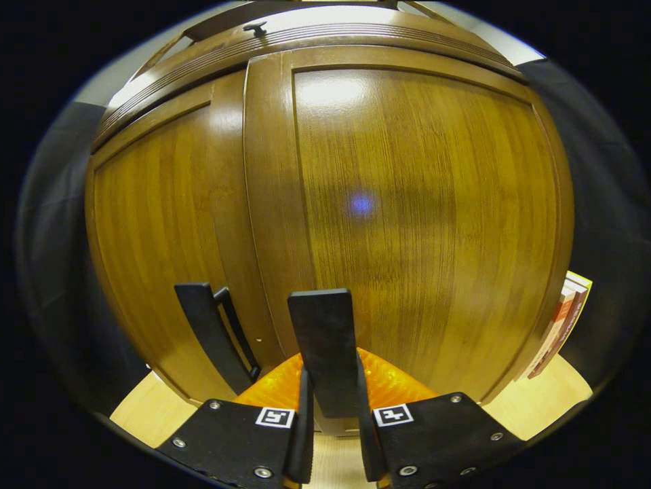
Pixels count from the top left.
### depth from camera for point column 258, row 121
Report lengths in mm.
122 millimetres.

### How far off is point column 281, row 246 from whoever took this picture? Report lengths in mm.
143 millimetres.

### Depth of point column 437, row 366 from the viewer? Report lengths in mm.
160 millimetres.

### Is point column 248, row 316 or point column 447, row 236 the nearer one?
Point column 447, row 236.

### Please tell me the depth of point column 477, row 225 as seen from the camera. Report lengths in mm.
126 millimetres.

### Guess how far point column 195, row 380 is from the lens. Report lengths in mm.
220 millimetres.

### Say how far point column 477, row 225 is from point column 447, row 236. Report lengths in mm.
27 millimetres.

